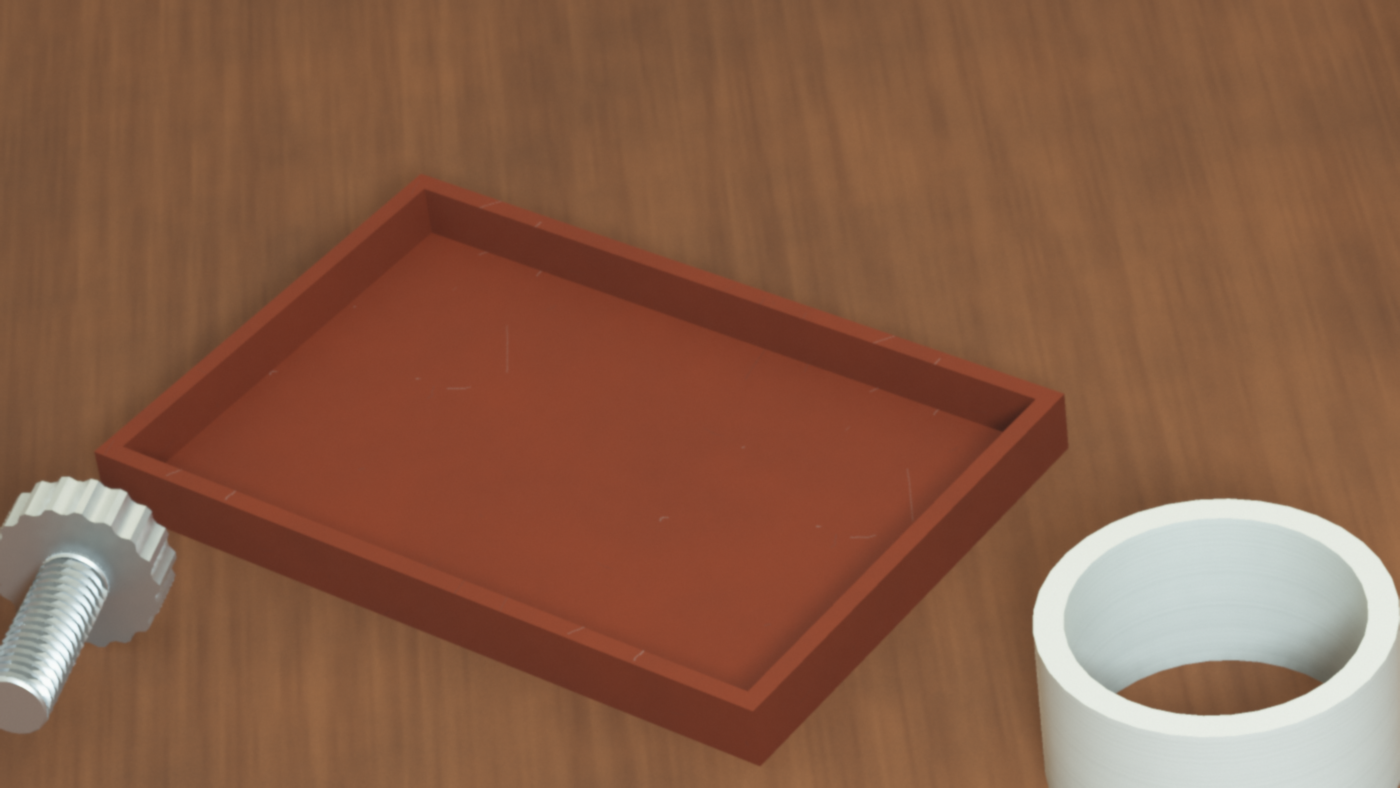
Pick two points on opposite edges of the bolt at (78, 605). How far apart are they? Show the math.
Actual size ≈ 4.0 cm
Opposite edges: (15, 605), (161, 605)
Size in the image = 161 - 15 = 146 px
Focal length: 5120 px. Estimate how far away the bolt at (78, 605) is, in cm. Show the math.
Depth = focal length × actual size / size in the image = 5120 × 4.0 / 146 = 140.3 cm
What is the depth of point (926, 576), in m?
1.37
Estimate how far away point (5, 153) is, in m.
1.58
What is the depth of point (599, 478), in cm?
142.0
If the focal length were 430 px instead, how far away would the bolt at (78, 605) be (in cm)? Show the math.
Depth = focal length × actual size / size in the image = 430 × 4.0 / 146 = 11.8 cm
